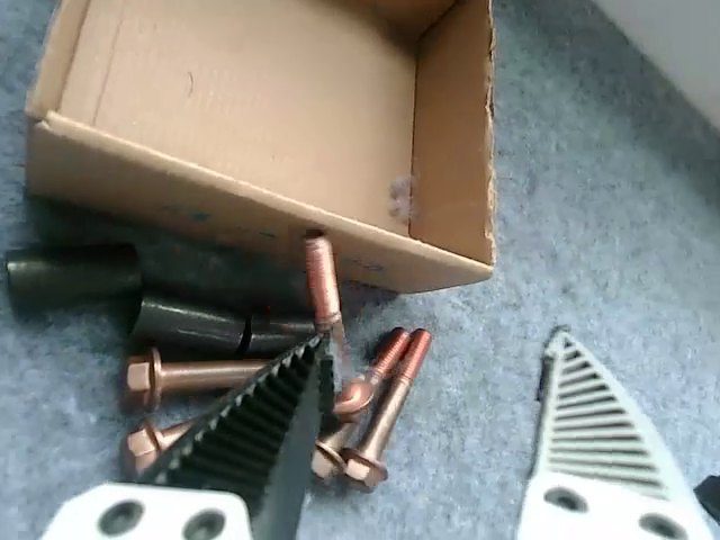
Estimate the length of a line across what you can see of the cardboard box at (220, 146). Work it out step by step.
True size: about 16.4 cm
Edge pixels: (28, 146), (491, 146)
Size in the image = 491 - 28 = 463 px
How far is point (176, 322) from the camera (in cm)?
16.0
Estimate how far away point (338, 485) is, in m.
0.195
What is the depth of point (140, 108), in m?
0.181
